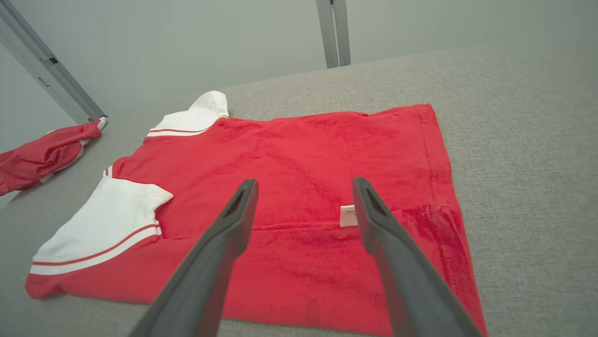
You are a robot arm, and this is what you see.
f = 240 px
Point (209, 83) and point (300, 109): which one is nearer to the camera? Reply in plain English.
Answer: Point (300, 109) is the nearer one.
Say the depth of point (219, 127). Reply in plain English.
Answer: 0.337 m or so.
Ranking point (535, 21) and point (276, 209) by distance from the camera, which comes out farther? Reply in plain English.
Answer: It would be point (535, 21).
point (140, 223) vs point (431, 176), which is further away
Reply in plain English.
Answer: That would be point (140, 223).
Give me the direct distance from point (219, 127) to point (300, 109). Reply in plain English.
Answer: About 0.119 m apart.
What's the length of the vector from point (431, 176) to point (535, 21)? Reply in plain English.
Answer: Around 0.723 m, point to point.
